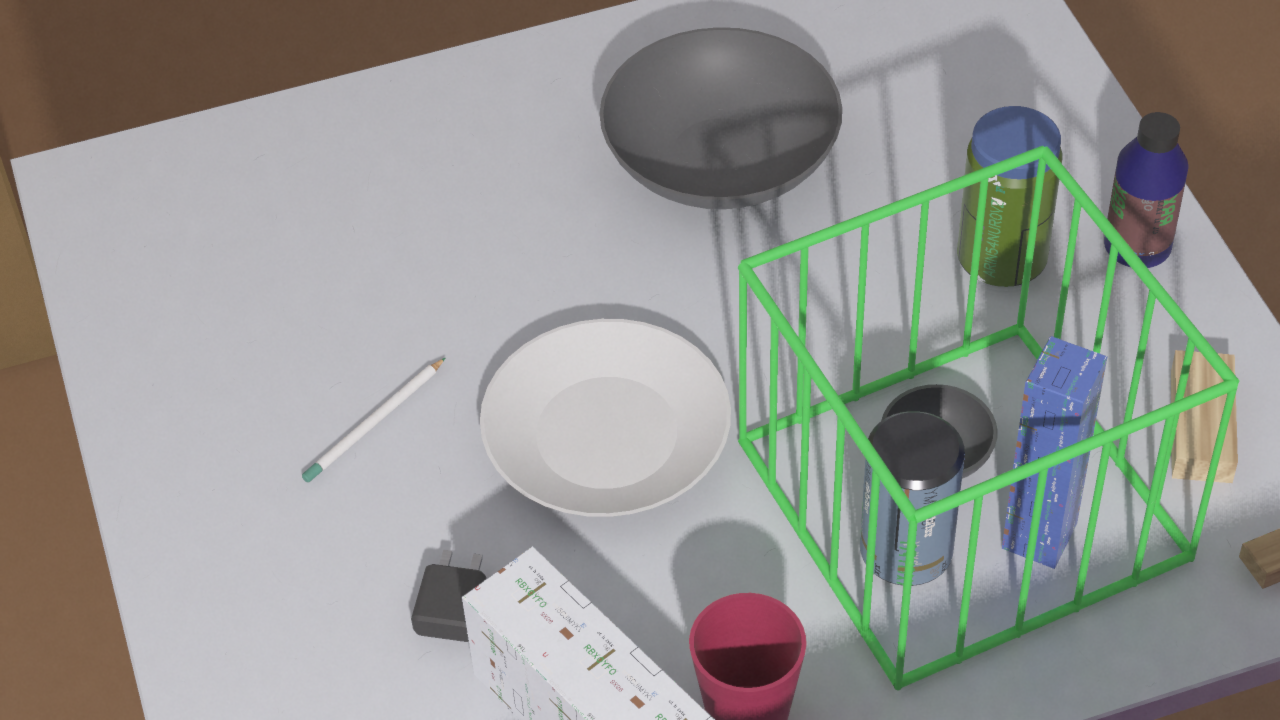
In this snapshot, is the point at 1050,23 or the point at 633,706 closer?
the point at 633,706

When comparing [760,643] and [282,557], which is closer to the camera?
[760,643]

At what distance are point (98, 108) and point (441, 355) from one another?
5.003 feet

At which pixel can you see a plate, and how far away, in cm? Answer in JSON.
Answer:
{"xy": [605, 417], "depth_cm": 182.0}

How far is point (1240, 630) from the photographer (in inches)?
66.51

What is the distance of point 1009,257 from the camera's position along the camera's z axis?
1859mm

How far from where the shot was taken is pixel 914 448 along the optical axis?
1.645 meters

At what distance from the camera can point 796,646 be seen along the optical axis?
1.600 m

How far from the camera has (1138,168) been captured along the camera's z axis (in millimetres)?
1830

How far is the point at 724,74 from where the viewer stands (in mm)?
2022

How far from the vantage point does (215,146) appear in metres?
2.017

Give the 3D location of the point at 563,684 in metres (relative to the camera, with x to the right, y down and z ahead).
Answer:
(-0.049, 0.207, 1.566)

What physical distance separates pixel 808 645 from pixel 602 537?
17.1 centimetres

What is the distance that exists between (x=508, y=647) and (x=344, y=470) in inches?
10.55

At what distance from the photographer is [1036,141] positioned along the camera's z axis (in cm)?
180.2

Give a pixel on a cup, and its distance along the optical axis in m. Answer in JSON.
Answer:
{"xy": [747, 657], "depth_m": 1.648}

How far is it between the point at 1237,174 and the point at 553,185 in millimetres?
1400

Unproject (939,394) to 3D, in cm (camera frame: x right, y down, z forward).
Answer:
(22.0, 2.5, 179.9)
